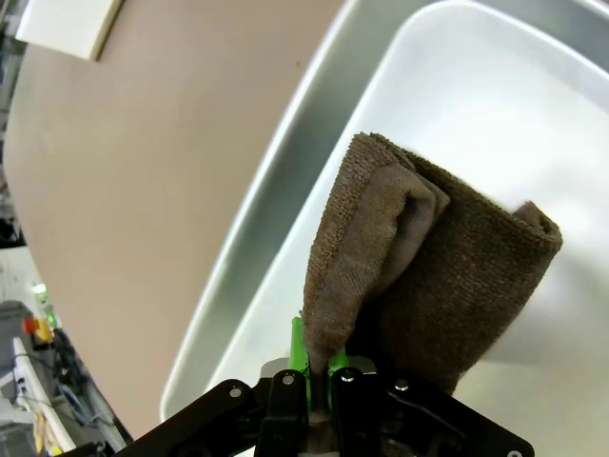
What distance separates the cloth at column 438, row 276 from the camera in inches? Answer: 4.3
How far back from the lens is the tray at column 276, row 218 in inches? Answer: 6.5
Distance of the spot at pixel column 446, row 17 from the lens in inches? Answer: 4.9
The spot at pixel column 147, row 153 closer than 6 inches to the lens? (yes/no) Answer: No.
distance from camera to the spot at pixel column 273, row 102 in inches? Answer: 7.0
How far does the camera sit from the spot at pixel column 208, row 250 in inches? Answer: 8.2
